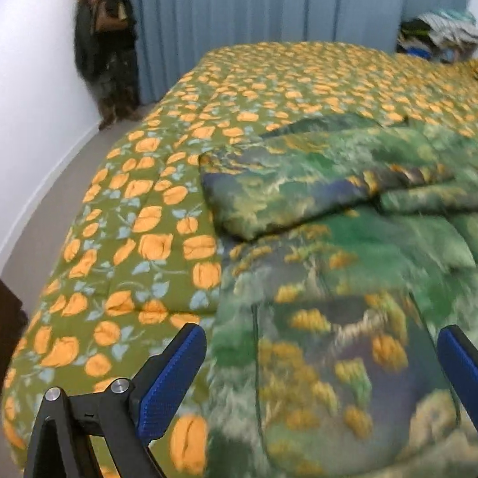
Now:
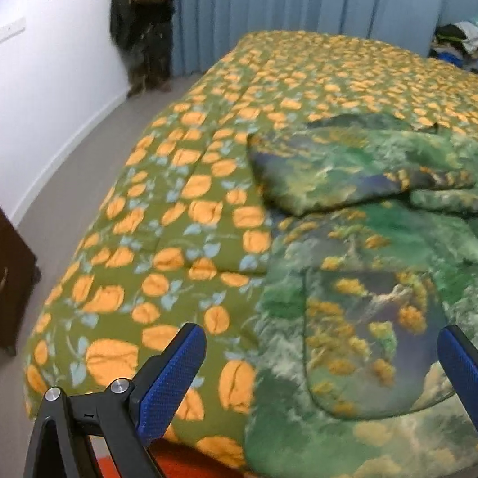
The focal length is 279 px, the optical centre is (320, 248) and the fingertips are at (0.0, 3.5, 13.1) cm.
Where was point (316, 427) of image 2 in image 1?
out of view
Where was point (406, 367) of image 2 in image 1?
[384, 412]
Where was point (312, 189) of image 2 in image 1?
[263, 207]
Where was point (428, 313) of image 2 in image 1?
[409, 341]
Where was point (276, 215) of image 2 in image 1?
[227, 242]
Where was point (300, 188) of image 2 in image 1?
[250, 208]
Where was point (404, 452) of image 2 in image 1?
out of view
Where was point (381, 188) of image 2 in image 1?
[344, 196]
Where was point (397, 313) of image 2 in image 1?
[369, 346]
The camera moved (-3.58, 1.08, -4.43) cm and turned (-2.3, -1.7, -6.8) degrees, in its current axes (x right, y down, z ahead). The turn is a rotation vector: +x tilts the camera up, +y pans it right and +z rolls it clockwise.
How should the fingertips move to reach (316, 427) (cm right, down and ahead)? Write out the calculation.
In image 1: out of view, so can't triangulate
Estimated depth ≈ 16.7 cm
Right of the camera ≈ -0.2 cm
Down from the camera ≈ 12.6 cm
From the fingertips = (right, down, depth) − fingertips = (-0.2, 12.6, 16.7) − (0.0, 3.5, 13.1) = (-0.2, 9.1, 3.6) cm
Between the fingers? no
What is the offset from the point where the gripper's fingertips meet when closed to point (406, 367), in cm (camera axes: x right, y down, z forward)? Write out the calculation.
In image 1: (384, 412)
Lens distortion: too large to triangulate
Estimated depth ≈ 20.8 cm
Right of the camera ≈ 7.1 cm
Down from the camera ≈ 9.8 cm
From the fingertips = (right, down, depth) − fingertips = (7.1, 9.8, 20.8) − (0.0, 3.5, 13.1) = (7.1, 6.3, 7.7) cm
Between the fingers? no
